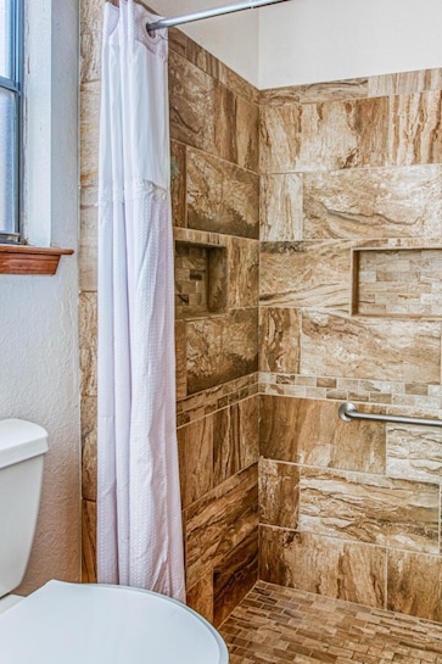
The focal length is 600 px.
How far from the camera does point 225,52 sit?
210cm

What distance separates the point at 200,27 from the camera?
194cm

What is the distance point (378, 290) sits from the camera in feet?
7.48

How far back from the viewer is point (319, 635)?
2.16 metres

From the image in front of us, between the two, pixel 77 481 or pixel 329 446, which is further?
pixel 329 446

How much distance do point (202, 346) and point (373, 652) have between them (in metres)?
1.15

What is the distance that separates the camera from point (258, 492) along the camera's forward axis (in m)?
2.50

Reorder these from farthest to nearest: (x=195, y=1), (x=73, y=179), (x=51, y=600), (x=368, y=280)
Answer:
(x=368, y=280)
(x=195, y=1)
(x=73, y=179)
(x=51, y=600)

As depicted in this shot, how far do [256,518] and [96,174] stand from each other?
5.06 ft

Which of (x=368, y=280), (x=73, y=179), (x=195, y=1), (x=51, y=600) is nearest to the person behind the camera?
(x=51, y=600)

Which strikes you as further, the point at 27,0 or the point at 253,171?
the point at 253,171

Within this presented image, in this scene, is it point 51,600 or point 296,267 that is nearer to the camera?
point 51,600

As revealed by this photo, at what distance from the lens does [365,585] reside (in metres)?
2.32

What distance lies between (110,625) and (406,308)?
4.88 feet

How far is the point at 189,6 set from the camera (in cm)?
191

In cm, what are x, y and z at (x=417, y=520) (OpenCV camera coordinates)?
(72, 68, 221)

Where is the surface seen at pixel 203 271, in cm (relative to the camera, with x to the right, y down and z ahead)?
(-6, -22, 214)

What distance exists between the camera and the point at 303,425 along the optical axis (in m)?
2.39

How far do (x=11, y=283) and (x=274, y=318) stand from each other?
1.17 meters

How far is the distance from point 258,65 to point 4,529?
189 centimetres

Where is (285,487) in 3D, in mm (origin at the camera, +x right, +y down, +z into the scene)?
(266, 616, 2452)

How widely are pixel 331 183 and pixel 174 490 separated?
4.18 feet

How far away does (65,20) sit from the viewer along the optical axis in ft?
5.10
